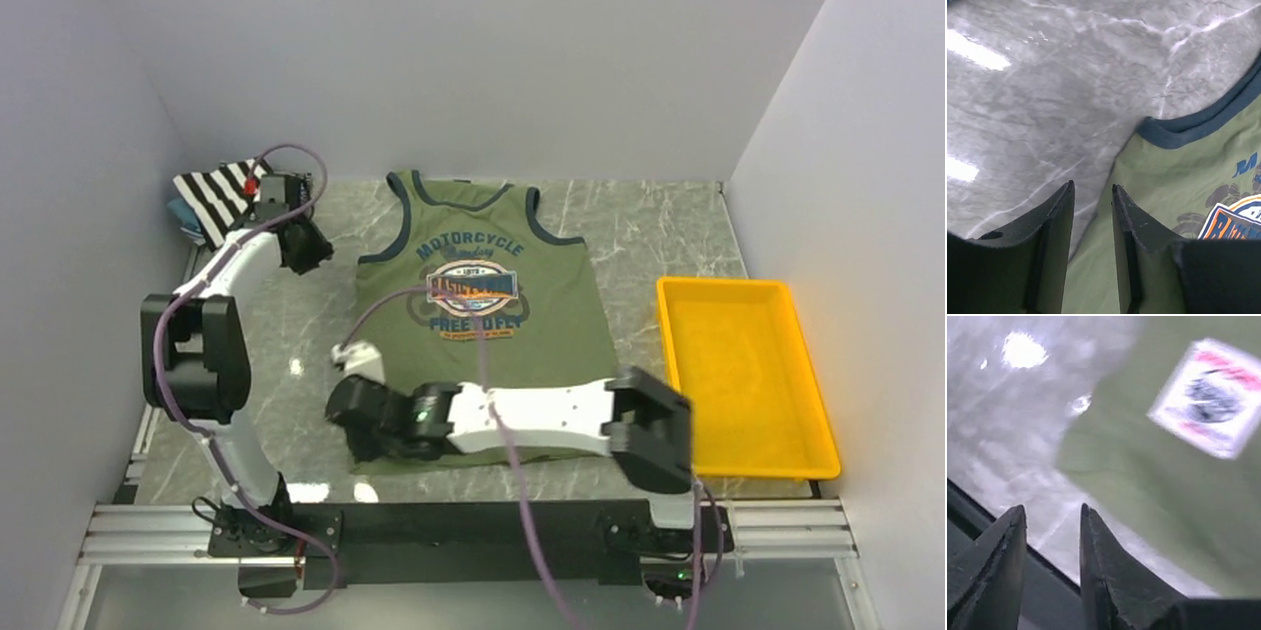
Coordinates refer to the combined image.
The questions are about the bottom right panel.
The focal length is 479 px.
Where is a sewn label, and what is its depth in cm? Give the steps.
Pixel: (1216, 397)
Endpoints: (1189, 443), (1244, 352)
Apparent size = √((1244 - 1189)² + (443 - 352)²) = 106 px
Real size ≈ 4.6 cm
Depth = focal length × real size / apparent size = 479 × 4.6 / 106 = 20.8 cm
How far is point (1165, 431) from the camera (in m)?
0.23
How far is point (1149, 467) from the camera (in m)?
0.23
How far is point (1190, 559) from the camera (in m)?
0.23
